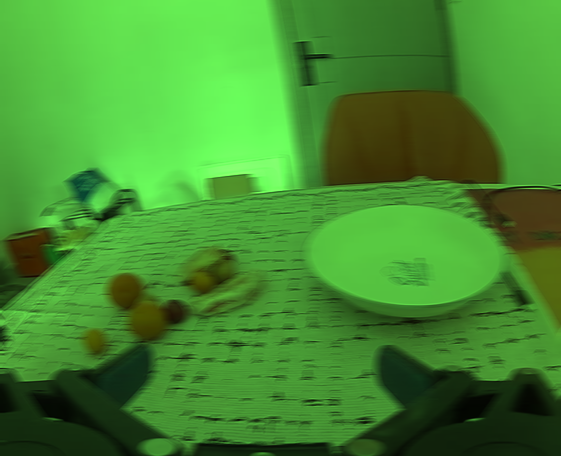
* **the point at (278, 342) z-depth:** 29 cm
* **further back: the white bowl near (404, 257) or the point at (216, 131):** The point at (216, 131)
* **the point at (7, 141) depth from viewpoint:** 191 cm
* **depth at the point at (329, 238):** 39 cm
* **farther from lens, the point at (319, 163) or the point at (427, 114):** The point at (319, 163)
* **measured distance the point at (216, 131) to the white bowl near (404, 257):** 162 cm
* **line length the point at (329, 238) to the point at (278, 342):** 14 cm
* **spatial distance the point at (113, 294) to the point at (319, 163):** 157 cm
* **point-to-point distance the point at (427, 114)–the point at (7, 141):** 261 cm
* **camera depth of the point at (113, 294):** 36 cm
